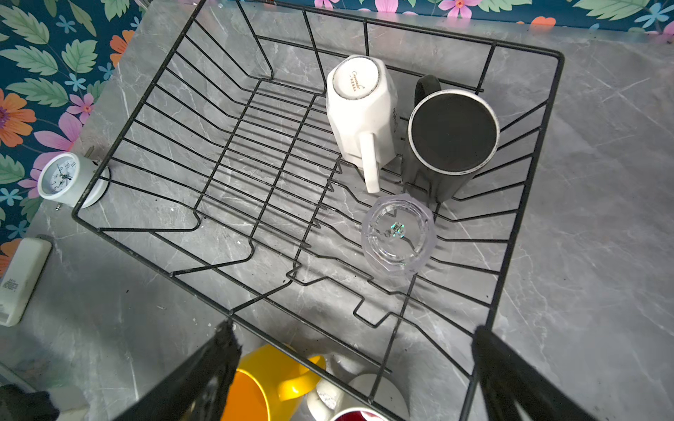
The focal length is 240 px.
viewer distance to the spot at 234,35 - 473 millimetres.
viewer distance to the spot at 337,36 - 424 millimetres.
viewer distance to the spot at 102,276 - 392 millimetres.
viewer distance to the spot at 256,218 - 343 millimetres.
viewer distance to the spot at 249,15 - 481 millimetres.
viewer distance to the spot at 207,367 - 68 millimetres.
